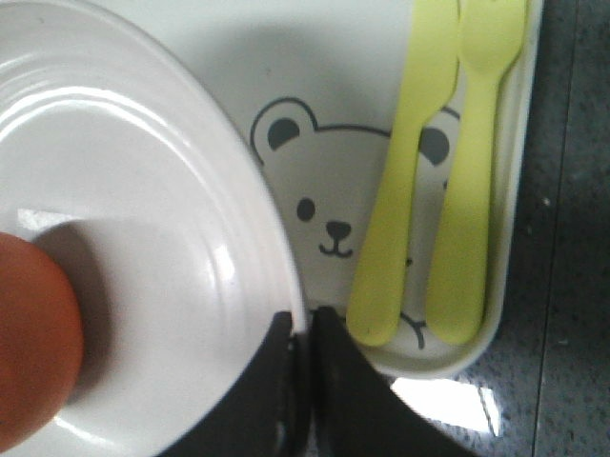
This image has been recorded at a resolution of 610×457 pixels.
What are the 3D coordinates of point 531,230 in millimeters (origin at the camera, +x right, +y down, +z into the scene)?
(93, 5, 191)

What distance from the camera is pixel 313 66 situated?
0.751 ft

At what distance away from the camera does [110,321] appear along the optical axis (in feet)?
0.527

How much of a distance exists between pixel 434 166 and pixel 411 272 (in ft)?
0.154

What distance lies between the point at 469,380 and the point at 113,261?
14.7cm

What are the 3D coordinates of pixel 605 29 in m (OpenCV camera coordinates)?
(0.121, -0.075, 0.188)

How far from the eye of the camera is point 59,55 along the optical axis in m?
0.143

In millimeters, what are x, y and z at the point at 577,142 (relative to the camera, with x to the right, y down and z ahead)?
(109, -30, 188)

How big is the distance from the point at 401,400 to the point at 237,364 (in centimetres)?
8.0

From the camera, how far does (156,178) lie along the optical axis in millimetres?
148

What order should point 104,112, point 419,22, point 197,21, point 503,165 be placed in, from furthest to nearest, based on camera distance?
point 197,21 → point 419,22 → point 503,165 → point 104,112

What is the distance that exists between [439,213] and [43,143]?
6.01 inches

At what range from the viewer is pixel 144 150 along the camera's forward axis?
0.483 feet

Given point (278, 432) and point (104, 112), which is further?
point (104, 112)

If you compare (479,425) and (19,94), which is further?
(479,425)

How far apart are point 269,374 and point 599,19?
19.5 centimetres

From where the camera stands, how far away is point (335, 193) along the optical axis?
22.0 centimetres

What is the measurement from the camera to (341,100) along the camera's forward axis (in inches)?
8.75

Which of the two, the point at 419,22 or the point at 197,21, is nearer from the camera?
the point at 419,22

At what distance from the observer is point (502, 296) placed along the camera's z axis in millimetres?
185

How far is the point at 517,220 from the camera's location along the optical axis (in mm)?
193

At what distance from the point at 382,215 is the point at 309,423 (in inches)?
4.69

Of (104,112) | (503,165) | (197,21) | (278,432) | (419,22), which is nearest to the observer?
(278,432)
